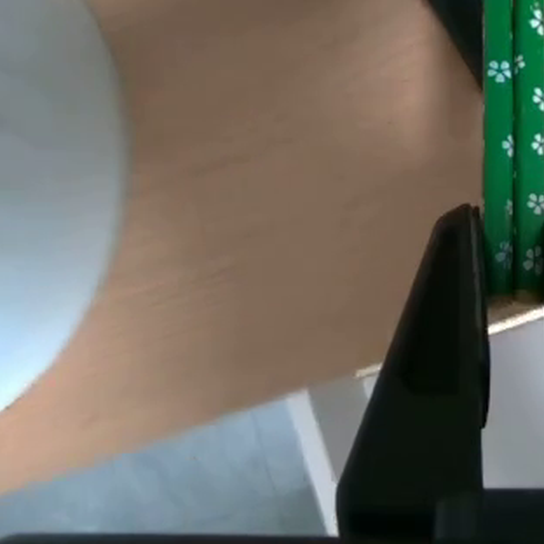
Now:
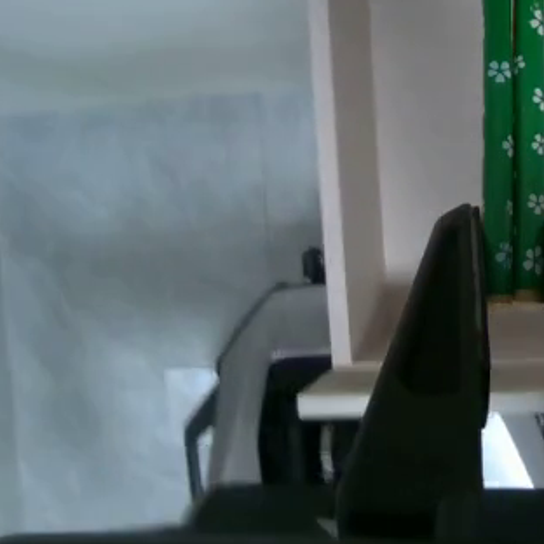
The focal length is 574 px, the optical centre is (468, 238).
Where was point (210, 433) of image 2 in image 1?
out of view
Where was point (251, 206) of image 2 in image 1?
[253, 478]
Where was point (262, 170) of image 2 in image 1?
[256, 436]
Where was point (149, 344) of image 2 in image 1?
out of view
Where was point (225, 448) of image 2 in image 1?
out of view
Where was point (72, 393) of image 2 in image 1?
out of view
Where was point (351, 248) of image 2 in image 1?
out of view
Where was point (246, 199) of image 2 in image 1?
[246, 472]
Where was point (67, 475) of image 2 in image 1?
out of view
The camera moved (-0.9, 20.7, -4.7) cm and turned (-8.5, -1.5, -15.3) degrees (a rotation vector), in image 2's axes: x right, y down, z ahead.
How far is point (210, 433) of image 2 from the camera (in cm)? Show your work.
Same point in image 1: out of view, so can't triangulate
Depth by eye ≈ 85.8 cm
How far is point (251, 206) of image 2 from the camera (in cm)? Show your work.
Same point in image 1: (253, 478)
Lens distortion: small
With the camera's turn undone = (253, 478) rotated by (8.5, 1.5, 15.3) degrees = (237, 324)
Parallax in y = 324 − 206 = 118 px
Pixels from centre = 324 − 238 = 86 px
Depth = (focal length × move down − pixels from centre × move ahead) ÷ parallax = (574 × 20.7 − 86 × (-4.7)) ÷ 118 = (11881.8 − (-404.2)) ÷ 118 = 12286 ÷ 118 = 104.1 cm
